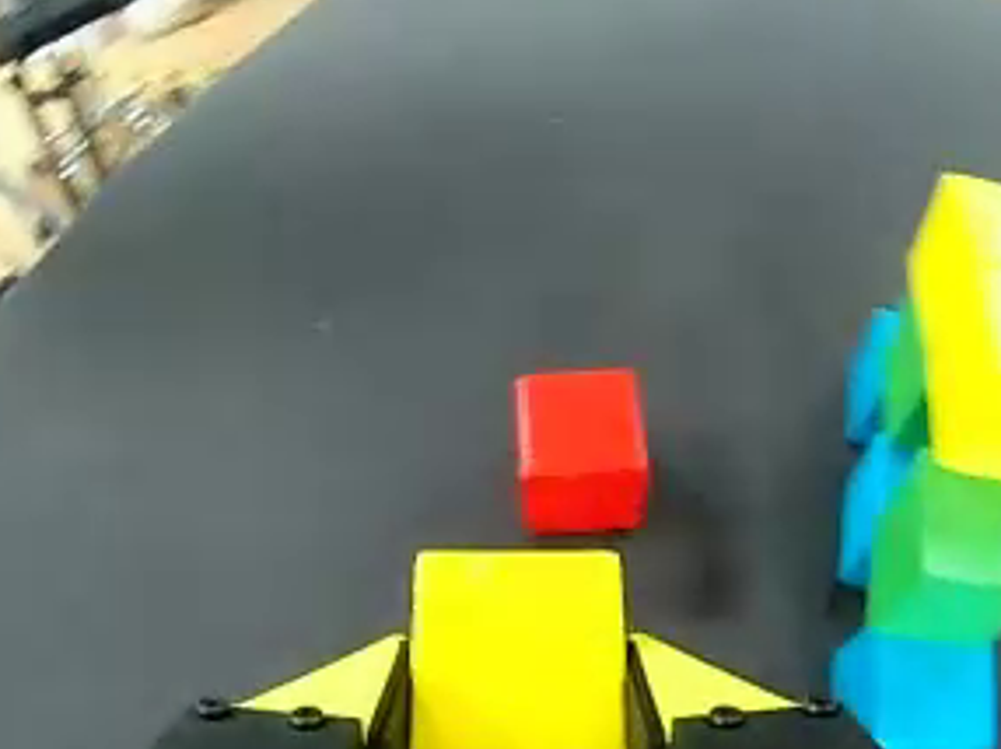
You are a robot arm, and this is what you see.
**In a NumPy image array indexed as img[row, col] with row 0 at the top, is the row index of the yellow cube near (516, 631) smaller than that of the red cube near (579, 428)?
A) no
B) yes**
A)

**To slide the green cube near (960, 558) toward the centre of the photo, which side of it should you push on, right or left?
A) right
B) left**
A)

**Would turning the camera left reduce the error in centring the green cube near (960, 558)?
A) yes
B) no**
B)

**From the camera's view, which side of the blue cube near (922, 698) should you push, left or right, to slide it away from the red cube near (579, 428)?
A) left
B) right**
A)

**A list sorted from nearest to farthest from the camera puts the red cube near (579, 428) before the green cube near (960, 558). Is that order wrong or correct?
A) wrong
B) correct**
A)

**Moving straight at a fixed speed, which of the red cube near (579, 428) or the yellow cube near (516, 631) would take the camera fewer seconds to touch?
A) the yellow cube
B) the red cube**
A)

